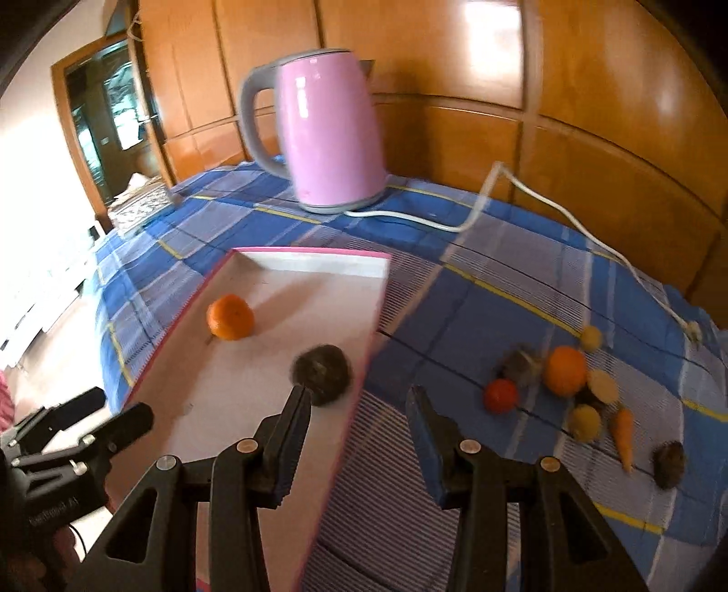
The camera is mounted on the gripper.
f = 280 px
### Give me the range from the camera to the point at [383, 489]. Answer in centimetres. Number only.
15.3

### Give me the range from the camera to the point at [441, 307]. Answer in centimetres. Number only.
25.0

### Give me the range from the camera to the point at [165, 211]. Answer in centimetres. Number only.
54.8

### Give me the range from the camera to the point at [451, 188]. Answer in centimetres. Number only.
41.2

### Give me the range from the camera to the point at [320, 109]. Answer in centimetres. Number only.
27.7

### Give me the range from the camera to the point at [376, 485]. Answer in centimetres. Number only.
15.5

